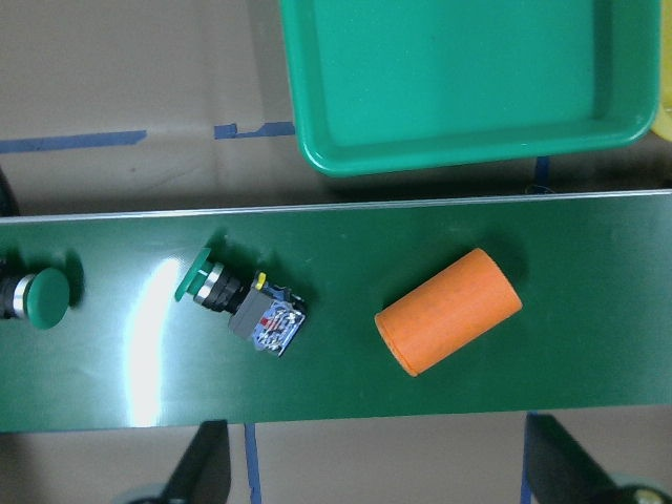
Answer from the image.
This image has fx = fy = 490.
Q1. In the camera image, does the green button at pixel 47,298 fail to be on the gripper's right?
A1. yes

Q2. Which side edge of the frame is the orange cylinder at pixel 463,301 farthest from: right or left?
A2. left

